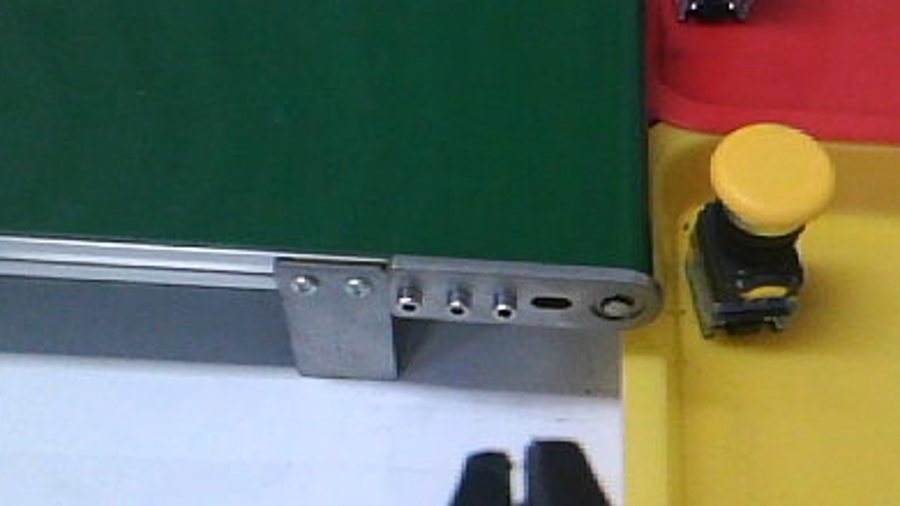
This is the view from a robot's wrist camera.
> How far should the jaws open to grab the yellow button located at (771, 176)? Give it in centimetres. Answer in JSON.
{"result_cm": 3.6}
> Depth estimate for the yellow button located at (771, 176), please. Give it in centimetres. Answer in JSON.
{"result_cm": 34.1}
